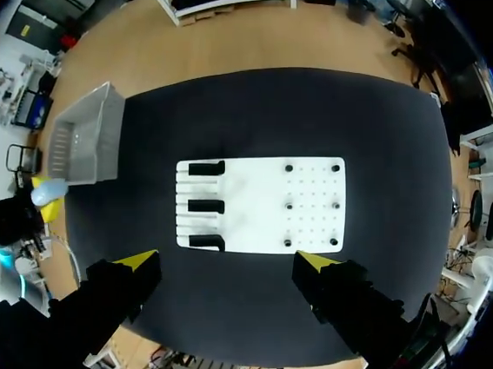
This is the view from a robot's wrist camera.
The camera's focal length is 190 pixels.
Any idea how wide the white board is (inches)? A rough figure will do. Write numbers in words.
six inches
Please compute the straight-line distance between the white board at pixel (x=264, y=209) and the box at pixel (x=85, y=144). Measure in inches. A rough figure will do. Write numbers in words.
twenty-two inches
